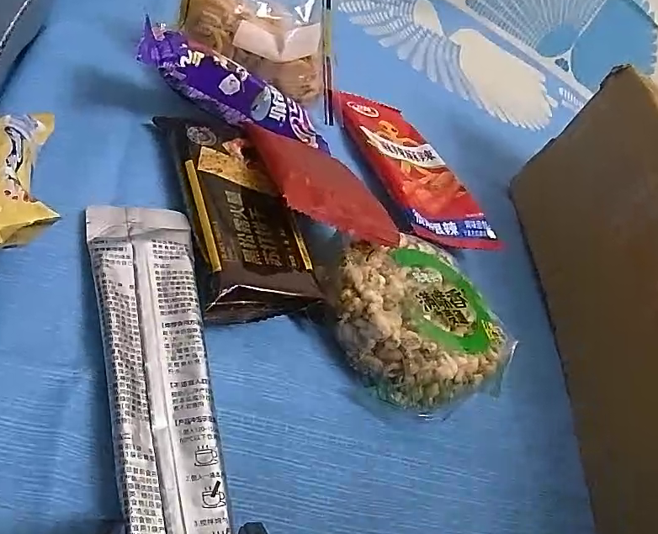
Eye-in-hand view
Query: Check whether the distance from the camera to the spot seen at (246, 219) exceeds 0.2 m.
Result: yes
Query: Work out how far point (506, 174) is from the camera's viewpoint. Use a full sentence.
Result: From the lens, point (506, 174) is about 0.445 m away.
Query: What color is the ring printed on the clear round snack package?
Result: The ring on the clear round package is green.
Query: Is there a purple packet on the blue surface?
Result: Yes, there is a purple packet on the blue surface.
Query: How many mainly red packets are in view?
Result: There are two mainly red packets.
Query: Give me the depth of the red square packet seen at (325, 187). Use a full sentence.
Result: In camera coordinates, the red square packet seen at (325, 187) has a depth of 0.255 m.
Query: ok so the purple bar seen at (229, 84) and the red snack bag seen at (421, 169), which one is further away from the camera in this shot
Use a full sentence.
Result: Of the pair the purple bar seen at (229, 84) and the red snack bag seen at (421, 169), the one farther out is the red snack bag.
